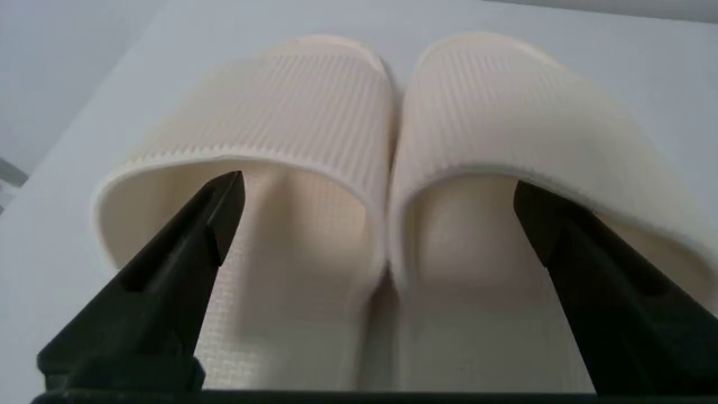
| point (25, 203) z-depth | 17.9cm. |
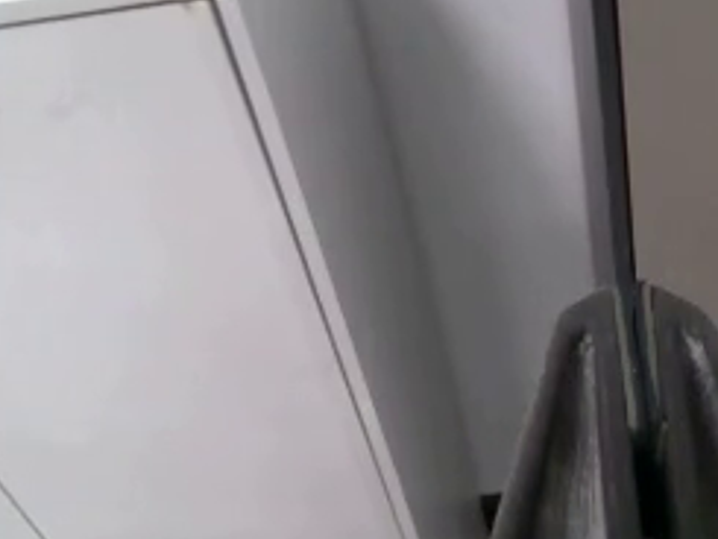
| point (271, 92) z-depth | 59.1cm. |
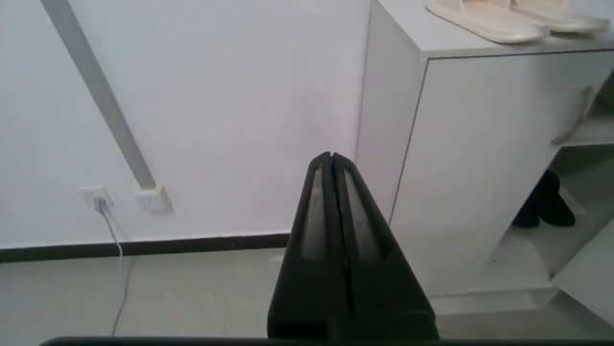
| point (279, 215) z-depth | 108.9cm. |
